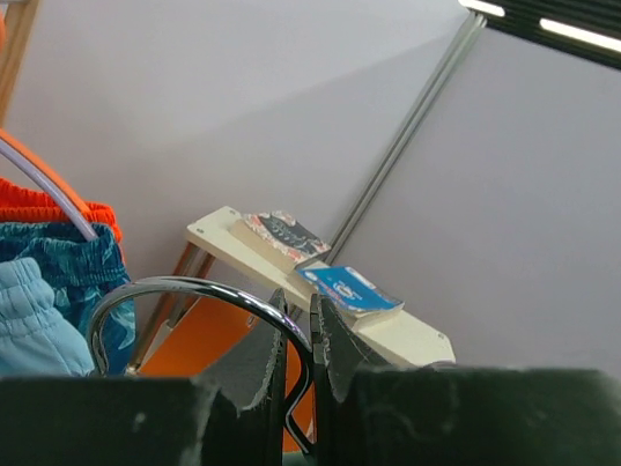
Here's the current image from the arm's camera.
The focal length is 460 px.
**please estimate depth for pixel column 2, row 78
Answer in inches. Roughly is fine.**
Around 18 in.

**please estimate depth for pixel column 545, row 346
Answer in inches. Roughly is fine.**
Around 35 in.

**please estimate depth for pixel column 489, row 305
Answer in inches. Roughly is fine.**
Around 38 in.

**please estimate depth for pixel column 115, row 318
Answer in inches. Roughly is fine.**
Around 15 in.

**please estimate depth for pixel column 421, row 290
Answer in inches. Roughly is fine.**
Around 42 in.

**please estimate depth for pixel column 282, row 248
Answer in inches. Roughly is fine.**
Around 30 in.

